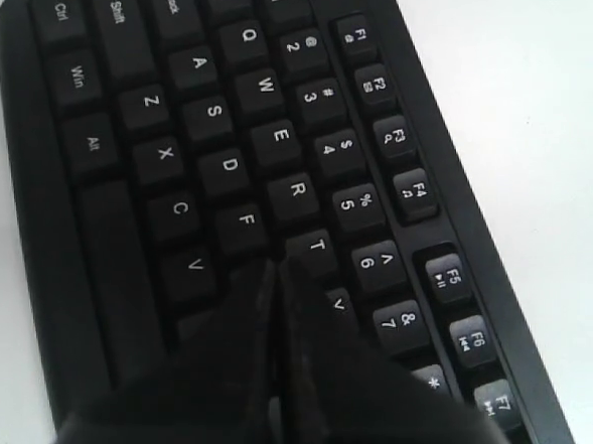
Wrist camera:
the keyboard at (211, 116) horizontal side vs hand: left
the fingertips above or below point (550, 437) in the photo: above
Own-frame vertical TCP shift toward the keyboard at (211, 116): up
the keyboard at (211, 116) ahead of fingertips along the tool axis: 2.4 inches
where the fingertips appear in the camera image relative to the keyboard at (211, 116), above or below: below
